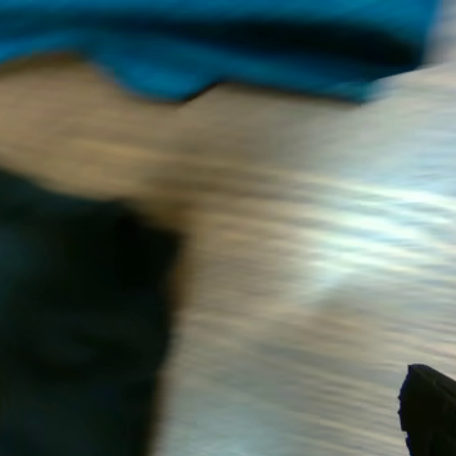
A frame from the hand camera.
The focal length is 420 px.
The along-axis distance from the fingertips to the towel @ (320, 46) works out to 7.4 cm.
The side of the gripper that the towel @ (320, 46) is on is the right.
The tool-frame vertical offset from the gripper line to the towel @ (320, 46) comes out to 6.7 cm up.
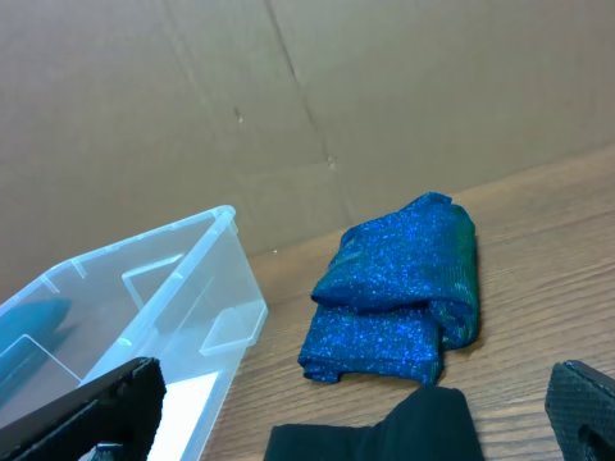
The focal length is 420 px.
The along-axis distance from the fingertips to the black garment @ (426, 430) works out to 12.2 cm.
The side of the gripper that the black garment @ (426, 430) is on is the right.
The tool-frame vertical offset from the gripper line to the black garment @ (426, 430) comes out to 16.4 cm down.
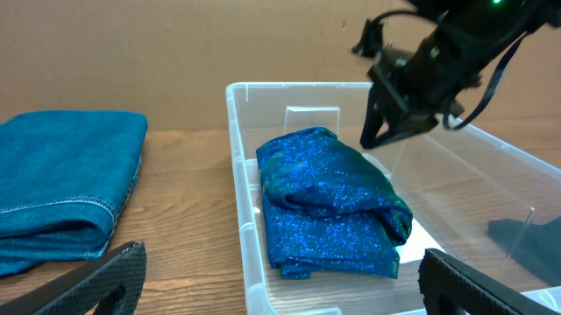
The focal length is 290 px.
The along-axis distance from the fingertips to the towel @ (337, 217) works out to 16.7 cm.
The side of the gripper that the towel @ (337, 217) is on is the right.
